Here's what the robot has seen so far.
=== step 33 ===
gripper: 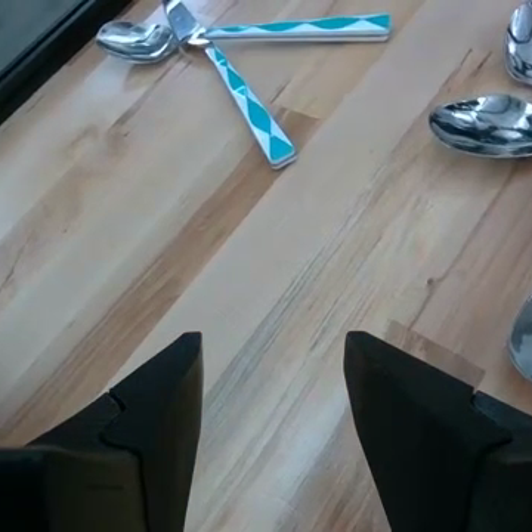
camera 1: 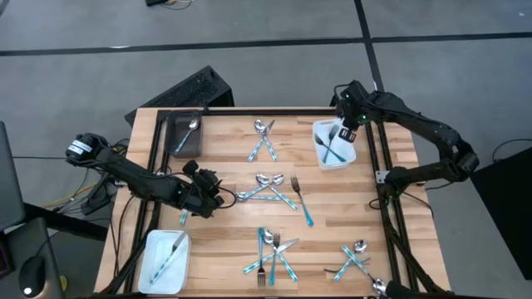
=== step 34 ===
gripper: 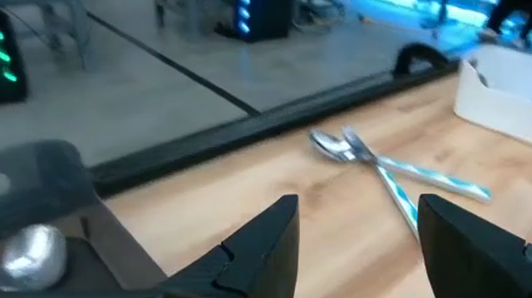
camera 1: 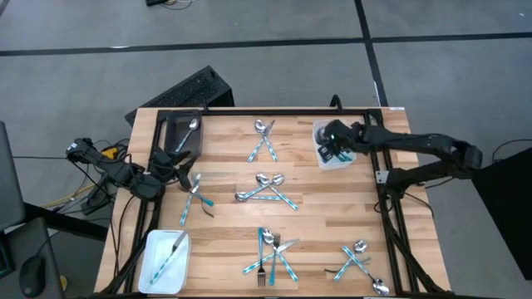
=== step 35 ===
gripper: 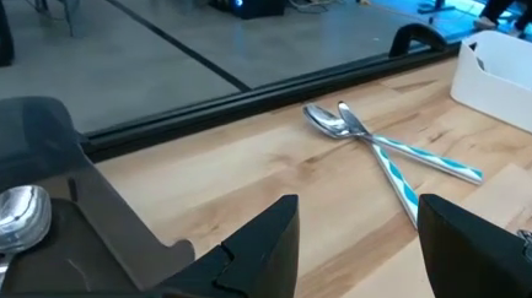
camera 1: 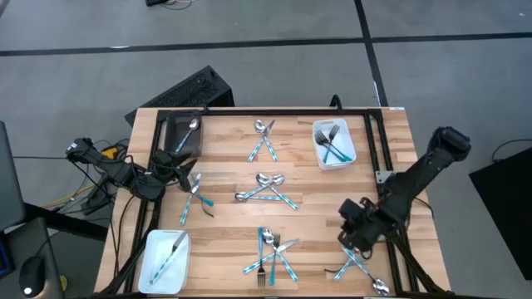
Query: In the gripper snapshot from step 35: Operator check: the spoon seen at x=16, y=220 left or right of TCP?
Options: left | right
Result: left
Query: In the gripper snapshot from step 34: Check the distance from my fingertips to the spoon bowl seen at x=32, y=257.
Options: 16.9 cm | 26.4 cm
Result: 26.4 cm
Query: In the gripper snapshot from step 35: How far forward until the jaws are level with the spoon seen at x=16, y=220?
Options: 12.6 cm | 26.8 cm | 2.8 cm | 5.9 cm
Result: 12.6 cm
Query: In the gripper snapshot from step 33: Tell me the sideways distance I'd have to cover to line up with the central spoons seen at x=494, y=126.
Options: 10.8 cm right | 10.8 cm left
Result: 10.8 cm right
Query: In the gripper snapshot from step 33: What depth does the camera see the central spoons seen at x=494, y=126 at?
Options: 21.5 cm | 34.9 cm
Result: 21.5 cm
